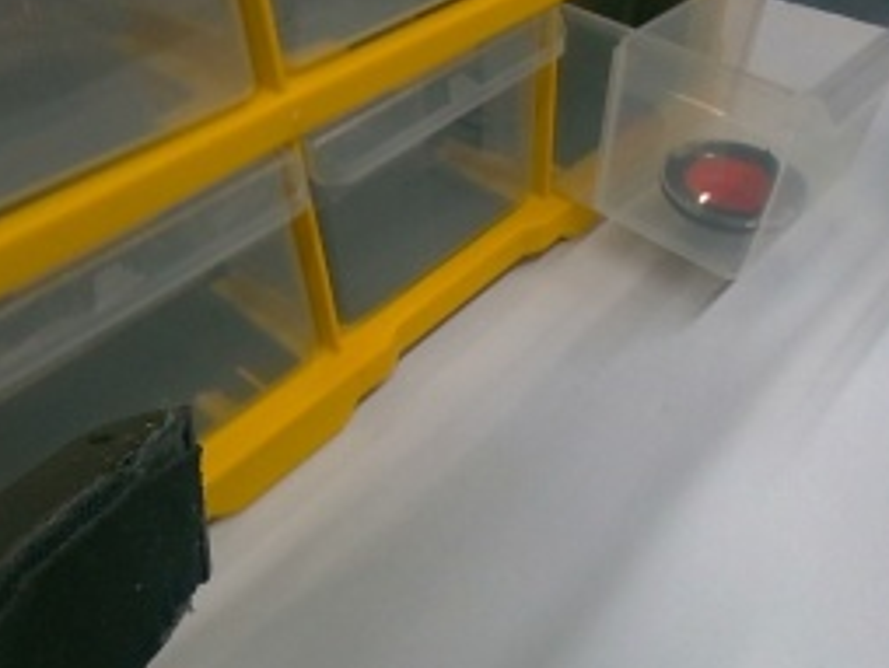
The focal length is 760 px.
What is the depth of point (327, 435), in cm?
27.1
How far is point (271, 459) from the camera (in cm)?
25.4
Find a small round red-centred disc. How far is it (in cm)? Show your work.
Location: (726, 180)
Opposite edges: (683, 177), (766, 189)
Size in pixels = √((766 - 683)² + (189 - 177)²) = 84 px
Actual size ≈ 3.1 cm
Depth = focal length × actual size / size in pixels = 760 × 3.1 / 84 = 28.0 cm
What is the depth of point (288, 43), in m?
0.197
